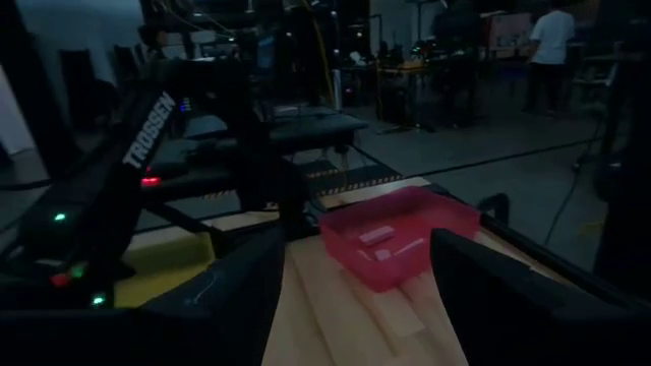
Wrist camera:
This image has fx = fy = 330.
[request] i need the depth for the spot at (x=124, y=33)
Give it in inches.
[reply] About 178.1 inches.
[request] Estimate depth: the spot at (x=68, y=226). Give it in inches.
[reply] About 10.1 inches.
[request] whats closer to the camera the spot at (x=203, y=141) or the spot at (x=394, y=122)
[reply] The spot at (x=203, y=141).
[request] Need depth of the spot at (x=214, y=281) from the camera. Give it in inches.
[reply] About 2.7 inches.
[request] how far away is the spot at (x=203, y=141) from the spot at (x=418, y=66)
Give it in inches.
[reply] About 167.6 inches.
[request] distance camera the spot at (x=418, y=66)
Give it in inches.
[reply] About 181.6 inches.
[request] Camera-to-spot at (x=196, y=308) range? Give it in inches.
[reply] About 2.2 inches.
